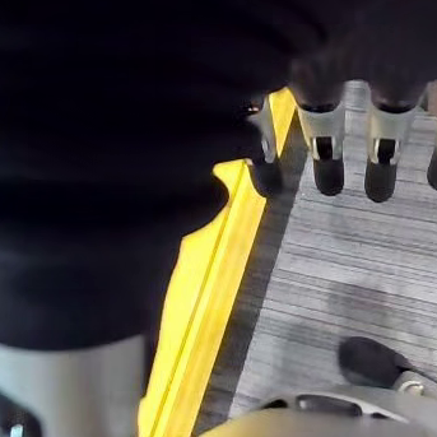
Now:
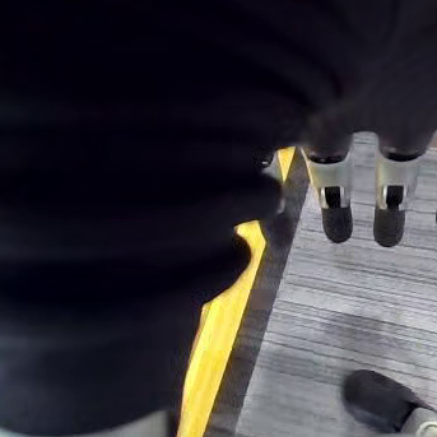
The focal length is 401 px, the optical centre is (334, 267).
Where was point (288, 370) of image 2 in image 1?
[285, 335]
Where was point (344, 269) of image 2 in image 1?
[341, 239]
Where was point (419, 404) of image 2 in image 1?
[410, 369]
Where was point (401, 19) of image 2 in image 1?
on the gripper
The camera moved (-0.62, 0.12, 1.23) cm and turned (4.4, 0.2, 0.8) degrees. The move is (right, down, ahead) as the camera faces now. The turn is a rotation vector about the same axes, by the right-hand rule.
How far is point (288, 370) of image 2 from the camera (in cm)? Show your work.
Match in image 1: (285, 335)
Lens distortion: small
Corrected for the turn = (285, 335) rotated by (-4.4, -0.2, -0.8) degrees = (284, 368)
Parallax in x = 284 - 288 = -4 px, too small to triangulate
Depth: about 60.9 cm
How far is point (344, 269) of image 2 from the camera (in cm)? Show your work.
Match in image 1: (341, 239)
Lens distortion: small
Corrected for the turn = (341, 239) rotated by (-4.4, -0.2, -0.8) degrees = (339, 270)
Parallax in x = 339 - 344 = -5 px, too small to triangulate
Depth: about 65.5 cm
